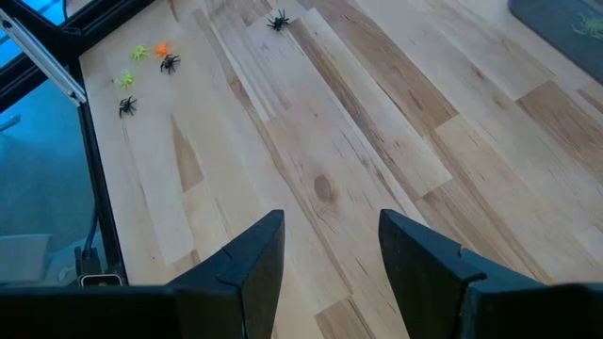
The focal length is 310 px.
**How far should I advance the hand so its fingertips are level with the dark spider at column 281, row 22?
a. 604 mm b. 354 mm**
b

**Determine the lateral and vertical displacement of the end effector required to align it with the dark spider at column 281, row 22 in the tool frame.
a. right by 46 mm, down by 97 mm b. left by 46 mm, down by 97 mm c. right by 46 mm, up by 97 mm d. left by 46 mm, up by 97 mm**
d

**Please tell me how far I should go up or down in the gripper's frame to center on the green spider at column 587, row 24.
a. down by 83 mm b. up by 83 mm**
b

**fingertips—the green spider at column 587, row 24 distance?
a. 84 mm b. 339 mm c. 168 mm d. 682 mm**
b

